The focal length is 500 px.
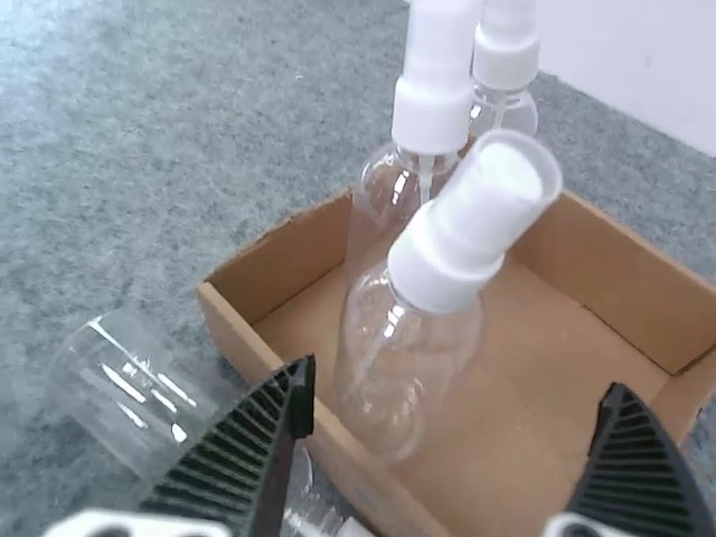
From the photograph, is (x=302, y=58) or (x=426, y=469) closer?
(x=426, y=469)

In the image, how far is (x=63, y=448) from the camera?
0.690 ft

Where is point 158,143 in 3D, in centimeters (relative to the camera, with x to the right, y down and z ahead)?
(-13.5, -8.1, 32.6)

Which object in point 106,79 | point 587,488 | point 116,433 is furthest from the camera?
point 106,79

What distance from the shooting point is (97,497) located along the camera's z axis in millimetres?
202

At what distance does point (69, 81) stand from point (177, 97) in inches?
2.87

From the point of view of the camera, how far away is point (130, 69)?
373 mm

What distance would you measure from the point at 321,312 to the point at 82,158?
179 mm

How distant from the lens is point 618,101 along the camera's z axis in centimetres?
41.2

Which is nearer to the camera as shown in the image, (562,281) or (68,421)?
(68,421)

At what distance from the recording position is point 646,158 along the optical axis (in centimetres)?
38.9

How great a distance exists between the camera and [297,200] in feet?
1.046

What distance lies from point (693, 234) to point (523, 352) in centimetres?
17.8

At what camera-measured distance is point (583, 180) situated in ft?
1.212

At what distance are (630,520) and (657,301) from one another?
0.205 metres

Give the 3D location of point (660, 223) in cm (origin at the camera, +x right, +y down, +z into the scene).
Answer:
(20.5, -3.2, 35.4)

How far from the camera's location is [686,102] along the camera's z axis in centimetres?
38.4

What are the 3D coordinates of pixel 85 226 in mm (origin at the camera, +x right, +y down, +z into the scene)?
(-158, -24, 282)

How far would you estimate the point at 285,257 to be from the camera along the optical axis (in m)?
0.255

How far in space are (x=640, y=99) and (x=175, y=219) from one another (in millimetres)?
362

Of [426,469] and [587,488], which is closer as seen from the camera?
[587,488]

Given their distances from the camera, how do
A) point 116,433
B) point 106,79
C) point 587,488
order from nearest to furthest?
point 587,488
point 116,433
point 106,79

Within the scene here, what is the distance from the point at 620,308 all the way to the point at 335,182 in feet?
0.613
